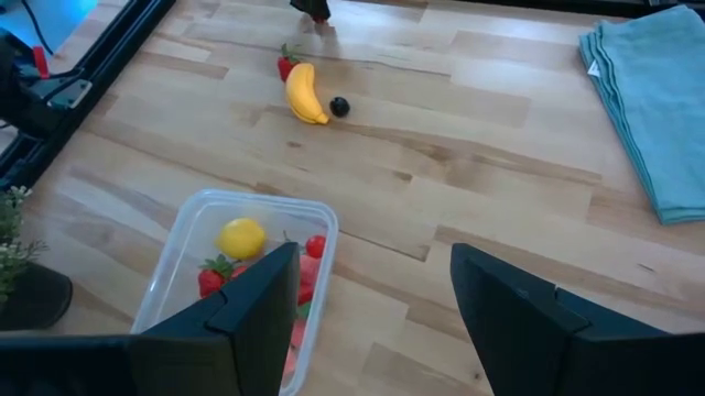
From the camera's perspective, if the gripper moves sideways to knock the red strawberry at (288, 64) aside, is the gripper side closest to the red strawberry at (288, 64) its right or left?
left
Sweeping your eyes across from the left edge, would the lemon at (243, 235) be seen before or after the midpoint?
before
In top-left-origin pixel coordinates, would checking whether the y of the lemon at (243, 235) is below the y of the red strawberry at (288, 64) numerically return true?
no
